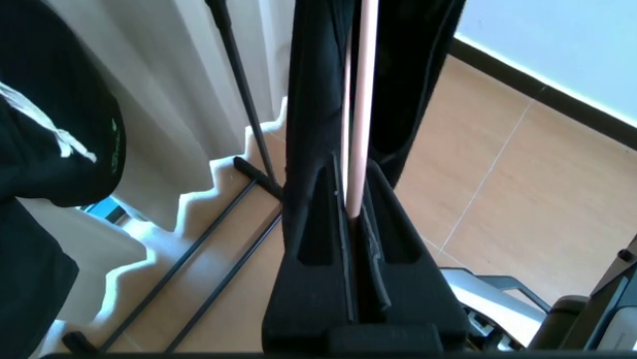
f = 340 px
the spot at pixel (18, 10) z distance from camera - 45.8cm.
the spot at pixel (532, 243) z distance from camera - 112.5cm.
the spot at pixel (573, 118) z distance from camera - 132.8cm.
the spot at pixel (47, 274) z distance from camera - 43.7cm.
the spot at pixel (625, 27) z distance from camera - 104.2cm.
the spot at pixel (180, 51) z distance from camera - 79.7cm.
